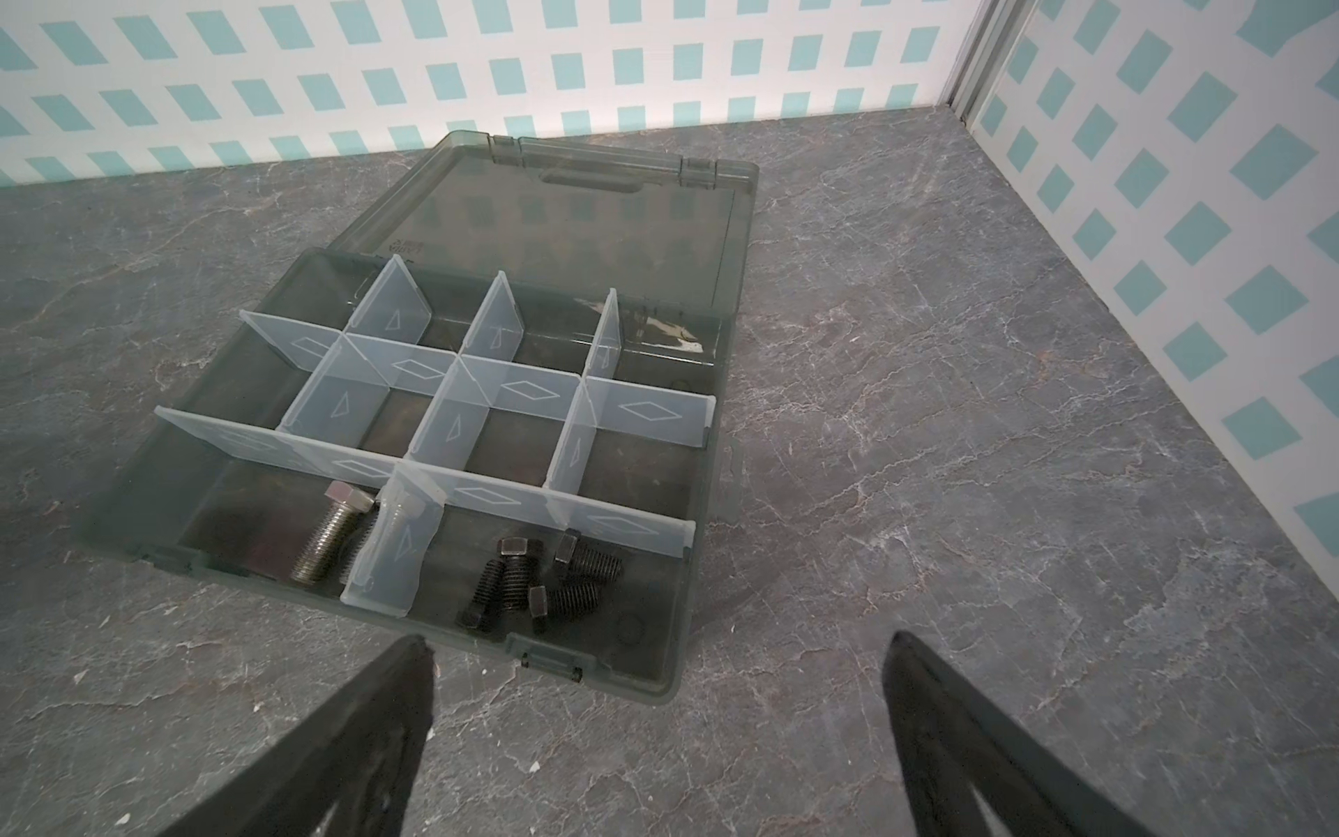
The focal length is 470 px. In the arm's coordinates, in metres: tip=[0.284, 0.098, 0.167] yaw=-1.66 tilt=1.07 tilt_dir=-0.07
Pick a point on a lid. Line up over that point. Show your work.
Lid: at (579, 216)
Spot straight below the gripper: (666, 705)
Gap right in the picture ≈ -0.069 m
Gap up in the picture ≈ 0.342 m
Picture right, in the arm's axes = (cos(yaw), sin(yaw)) = (cos(-1.66), sin(-1.66)) = (-0.089, -0.996)
Picture up, in the arm's axes = (-sin(yaw), cos(yaw)) = (0.996, -0.089)
Move = gap right × picture right + gap up × picture up = -0.069 × (-0.089, -0.996) + 0.342 × (0.996, -0.089) = (0.347, 0.038) m
Target = tip + move = (0.284, 0.098) + (0.347, 0.038) = (0.631, 0.136) m
Length of the move = √(0.347² + 0.038²) = 0.349 m
Lined up already (within 0.02 m)? 0.349 ≥ 0.02, so no
